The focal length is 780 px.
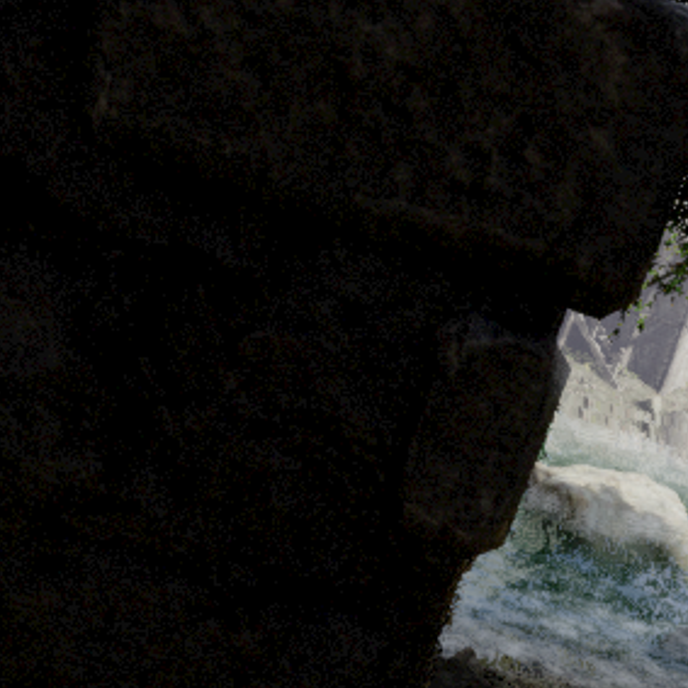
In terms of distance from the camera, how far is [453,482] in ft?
3.48

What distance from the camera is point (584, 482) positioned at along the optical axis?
22400 mm

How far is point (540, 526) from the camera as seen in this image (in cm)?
2102

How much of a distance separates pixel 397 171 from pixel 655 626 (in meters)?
18.1

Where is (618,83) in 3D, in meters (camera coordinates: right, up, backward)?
(0.33, 0.30, -0.96)

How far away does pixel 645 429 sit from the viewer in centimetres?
3478

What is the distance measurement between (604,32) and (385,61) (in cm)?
25

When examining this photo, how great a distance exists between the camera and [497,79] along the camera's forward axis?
0.98 metres

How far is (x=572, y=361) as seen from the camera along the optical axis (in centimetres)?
4001

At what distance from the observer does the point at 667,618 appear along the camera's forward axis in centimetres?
1715

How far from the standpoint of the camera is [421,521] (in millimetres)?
1075

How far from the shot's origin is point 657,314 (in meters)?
39.5

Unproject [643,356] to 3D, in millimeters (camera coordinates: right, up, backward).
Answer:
(15552, -656, -39696)

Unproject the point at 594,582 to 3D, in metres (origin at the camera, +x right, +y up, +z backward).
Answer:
(6.37, -6.02, -18.60)
